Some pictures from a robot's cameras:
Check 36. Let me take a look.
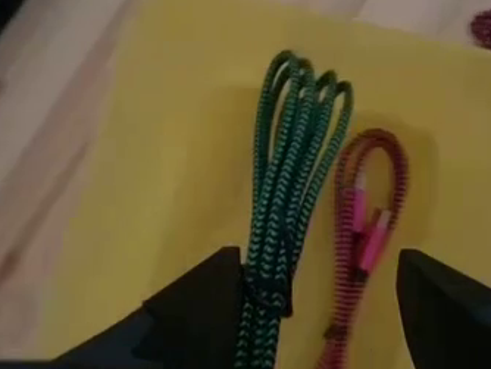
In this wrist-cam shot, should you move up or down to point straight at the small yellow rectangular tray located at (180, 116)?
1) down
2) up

2

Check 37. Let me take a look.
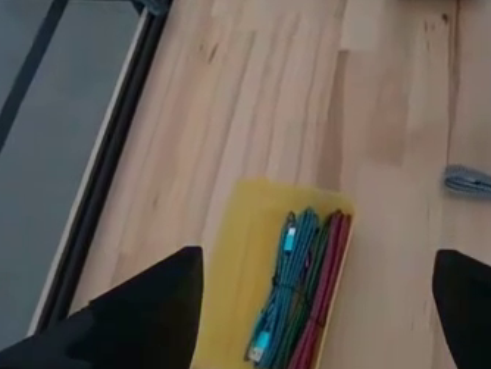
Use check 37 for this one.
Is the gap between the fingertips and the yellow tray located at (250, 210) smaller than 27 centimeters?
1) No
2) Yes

1

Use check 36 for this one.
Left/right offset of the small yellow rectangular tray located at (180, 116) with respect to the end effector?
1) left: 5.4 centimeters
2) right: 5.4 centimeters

1

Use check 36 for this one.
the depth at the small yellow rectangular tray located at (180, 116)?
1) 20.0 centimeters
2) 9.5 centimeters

1

